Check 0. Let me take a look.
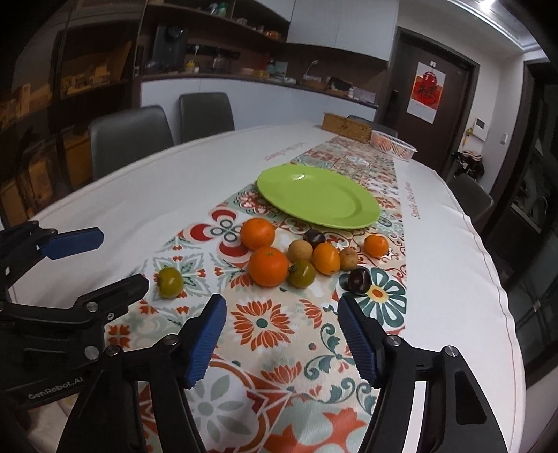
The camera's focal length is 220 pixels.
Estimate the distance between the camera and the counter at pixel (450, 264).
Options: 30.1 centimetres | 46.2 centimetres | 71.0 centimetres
30.1 centimetres
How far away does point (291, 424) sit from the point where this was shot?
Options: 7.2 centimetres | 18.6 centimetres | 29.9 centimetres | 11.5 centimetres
11.5 centimetres
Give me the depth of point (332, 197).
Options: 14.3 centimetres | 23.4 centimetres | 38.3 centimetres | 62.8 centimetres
38.3 centimetres
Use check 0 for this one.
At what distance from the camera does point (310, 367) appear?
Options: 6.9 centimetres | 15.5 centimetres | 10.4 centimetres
15.5 centimetres
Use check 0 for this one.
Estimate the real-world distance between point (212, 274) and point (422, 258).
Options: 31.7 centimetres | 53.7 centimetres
31.7 centimetres
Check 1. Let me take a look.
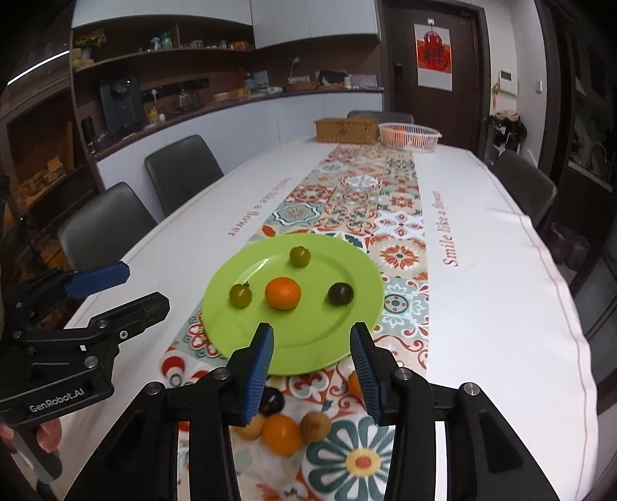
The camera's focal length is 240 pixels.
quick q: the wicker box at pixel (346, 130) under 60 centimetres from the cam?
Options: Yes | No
No
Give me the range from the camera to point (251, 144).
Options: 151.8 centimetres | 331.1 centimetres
151.8 centimetres
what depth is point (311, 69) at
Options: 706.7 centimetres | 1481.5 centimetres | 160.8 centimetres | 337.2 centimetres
160.8 centimetres
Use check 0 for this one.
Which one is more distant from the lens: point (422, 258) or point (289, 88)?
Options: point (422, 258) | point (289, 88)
point (289, 88)
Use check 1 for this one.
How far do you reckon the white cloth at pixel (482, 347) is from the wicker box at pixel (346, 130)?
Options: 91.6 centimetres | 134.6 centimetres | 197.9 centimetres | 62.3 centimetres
91.6 centimetres
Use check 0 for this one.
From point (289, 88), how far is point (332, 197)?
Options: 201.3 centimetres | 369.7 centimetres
201.3 centimetres
